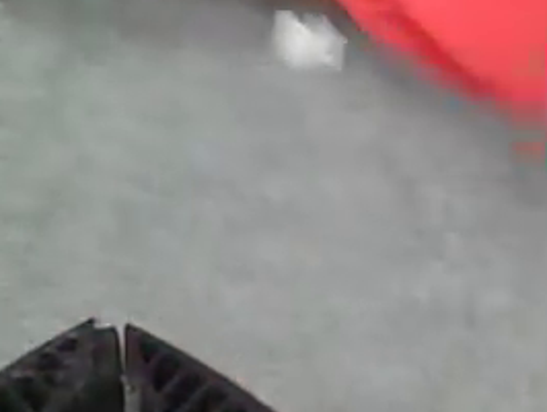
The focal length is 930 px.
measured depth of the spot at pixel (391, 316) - 26.6 centimetres.
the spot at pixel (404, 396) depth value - 27.4 centimetres.
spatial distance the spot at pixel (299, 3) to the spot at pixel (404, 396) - 11.6 centimetres.
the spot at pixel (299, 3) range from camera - 23.7 centimetres.
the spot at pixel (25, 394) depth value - 11.5 centimetres.
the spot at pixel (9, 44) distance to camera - 22.3 centimetres.
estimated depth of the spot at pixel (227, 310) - 25.4 centimetres.
